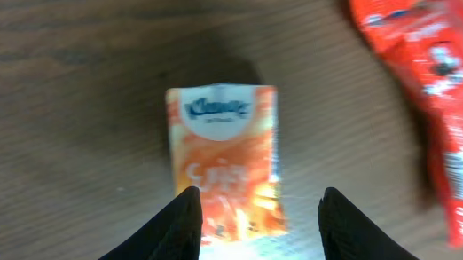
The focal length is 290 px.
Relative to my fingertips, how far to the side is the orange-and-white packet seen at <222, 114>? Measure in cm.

Left by 1.6 cm.

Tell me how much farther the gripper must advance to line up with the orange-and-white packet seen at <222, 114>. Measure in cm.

4.4 cm.

